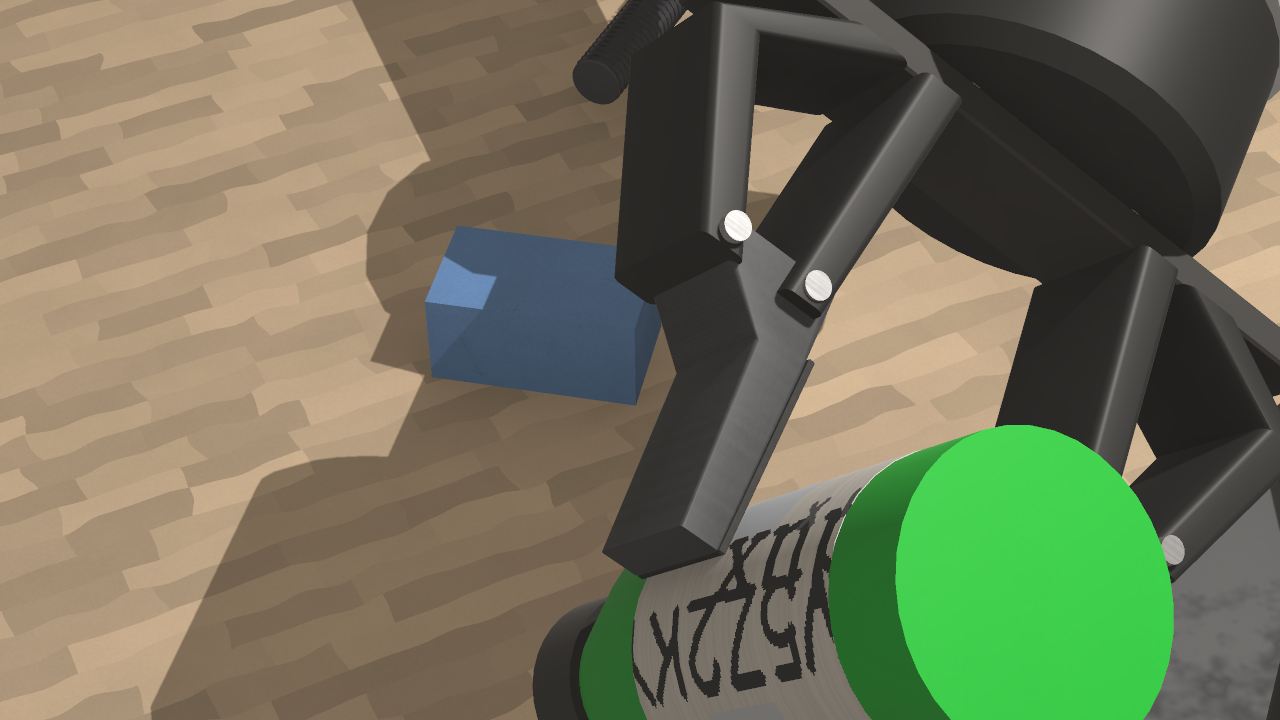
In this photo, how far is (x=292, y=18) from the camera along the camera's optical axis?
2.603ft

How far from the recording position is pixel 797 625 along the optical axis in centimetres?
32.6

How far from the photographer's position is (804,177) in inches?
15.48

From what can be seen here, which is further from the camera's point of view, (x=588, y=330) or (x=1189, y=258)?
(x=588, y=330)

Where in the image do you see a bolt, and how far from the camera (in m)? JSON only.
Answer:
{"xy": [619, 43], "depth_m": 0.744}

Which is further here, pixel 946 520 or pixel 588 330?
pixel 588 330

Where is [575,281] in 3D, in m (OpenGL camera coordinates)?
(-0.017, 0.020, -0.657)

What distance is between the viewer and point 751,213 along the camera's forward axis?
28.30 inches

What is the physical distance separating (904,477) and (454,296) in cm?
34.6

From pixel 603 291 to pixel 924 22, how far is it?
27.5cm

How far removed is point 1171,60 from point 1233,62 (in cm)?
1.5

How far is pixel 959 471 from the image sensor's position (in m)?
0.316

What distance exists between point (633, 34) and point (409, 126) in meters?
0.072

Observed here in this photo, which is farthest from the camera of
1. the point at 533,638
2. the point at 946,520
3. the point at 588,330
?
the point at 588,330

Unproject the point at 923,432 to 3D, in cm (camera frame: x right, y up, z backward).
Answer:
(7.3, -1.9, -65.2)

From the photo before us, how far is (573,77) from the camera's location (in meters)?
0.743

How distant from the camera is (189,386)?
26.32 inches

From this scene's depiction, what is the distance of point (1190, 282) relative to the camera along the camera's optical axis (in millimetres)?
401
